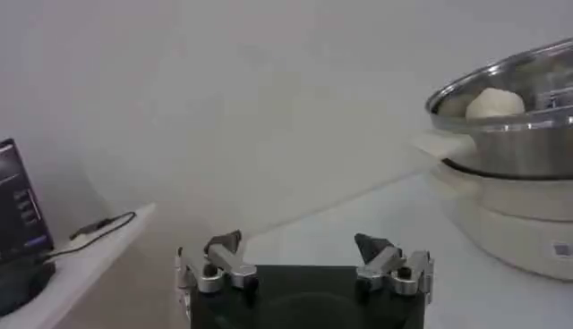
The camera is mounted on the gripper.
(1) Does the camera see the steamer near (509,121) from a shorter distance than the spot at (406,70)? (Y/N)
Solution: Y.
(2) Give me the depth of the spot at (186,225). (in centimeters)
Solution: 80.8
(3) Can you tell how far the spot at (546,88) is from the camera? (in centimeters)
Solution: 45.8
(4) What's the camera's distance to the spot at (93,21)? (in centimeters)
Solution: 64.7
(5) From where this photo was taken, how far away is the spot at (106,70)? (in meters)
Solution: 0.681
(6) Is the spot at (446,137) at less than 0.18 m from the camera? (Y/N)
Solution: N.
